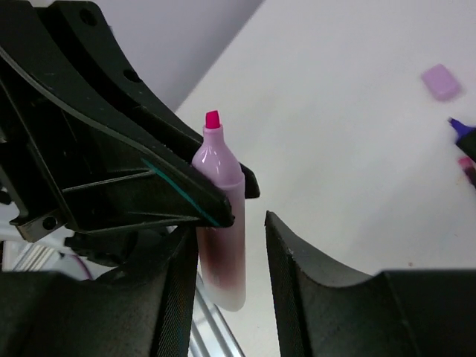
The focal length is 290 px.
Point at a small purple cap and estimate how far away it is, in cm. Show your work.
Position in the image: (443, 85)
Edges: (432, 67), (452, 98)
Apparent size = √((452 - 432)² + (98 - 67)²) = 37 px
Real size ≈ 4.3 cm
Distance from the camera = focal length · real size / apparent size = 290 · 4.3 / 37 = 33.7 cm
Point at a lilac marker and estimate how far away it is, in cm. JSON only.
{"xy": [220, 245], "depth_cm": 12.1}
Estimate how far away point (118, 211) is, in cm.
13.1
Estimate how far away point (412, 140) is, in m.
0.327
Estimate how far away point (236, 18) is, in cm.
68.6
